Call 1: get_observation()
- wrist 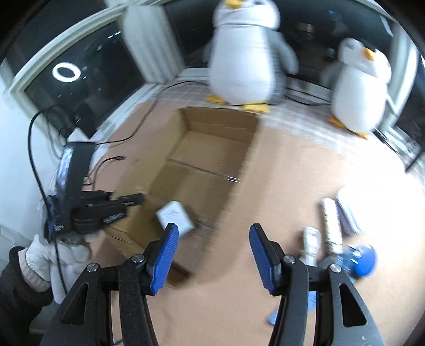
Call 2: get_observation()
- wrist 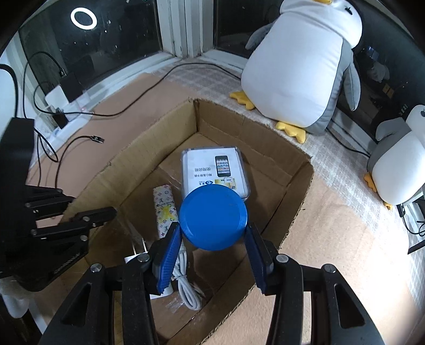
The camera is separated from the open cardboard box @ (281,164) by 185 millimeters.
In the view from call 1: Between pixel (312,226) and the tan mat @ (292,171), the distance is 97 millimeters.
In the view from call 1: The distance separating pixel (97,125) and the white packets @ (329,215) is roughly 659 millimeters.
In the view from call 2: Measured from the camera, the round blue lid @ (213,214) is 112 millimeters away.
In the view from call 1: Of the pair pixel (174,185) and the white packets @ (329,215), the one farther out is pixel (174,185).
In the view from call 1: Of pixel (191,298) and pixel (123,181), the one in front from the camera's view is pixel (191,298).
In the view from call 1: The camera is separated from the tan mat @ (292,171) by 249 millimeters.
